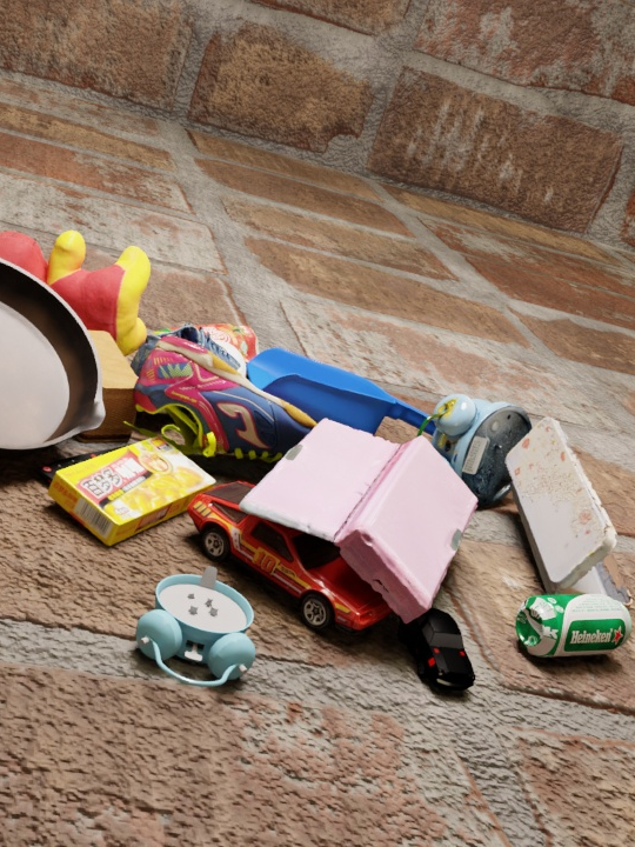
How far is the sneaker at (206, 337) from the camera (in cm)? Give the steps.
Edge pixels: (132, 353), (256, 353)
Physical span across the line of sight ≈ 13.5 cm
Apparent span = 256 - 132 = 124 px
Focal length ≈ 1080 px
Distance from the camera = focal length × physical span / apparent span = 1080 × 13.5 / 124 = 117.6 cm
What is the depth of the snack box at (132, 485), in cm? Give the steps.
Edge pixels: (49, 495), (215, 481)
Physical span across the line of sight ≈ 14.7 cm
Apparent span = √((215 - 49)² + (495 - 481)²) = 167 px
Distance from the camera = focal length × physical span / apparent span = 1080 × 14.7 / 167 = 95.1 cm
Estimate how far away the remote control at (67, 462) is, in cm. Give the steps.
Edge pixels: (45, 484), (120, 447)
Physical span across the line of sight ≈ 7.6 cm
Apparent span = √((120 - 45)² + (484 - 447)²) = 84 px
Distance from the camera = focal length × physical span / apparent span = 1080 × 7.6 / 84 = 97.7 cm
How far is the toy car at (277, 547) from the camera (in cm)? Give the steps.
Edge pixels: (197, 495), (371, 626)
Physical span across the line of sight ≈ 18.4 cm
Apparent span = √((371 - 197)² + (626 - 495)²) = 218 px
Distance from the camera = focal length × physical span / apparent span = 1080 × 18.4 / 218 = 91.2 cm
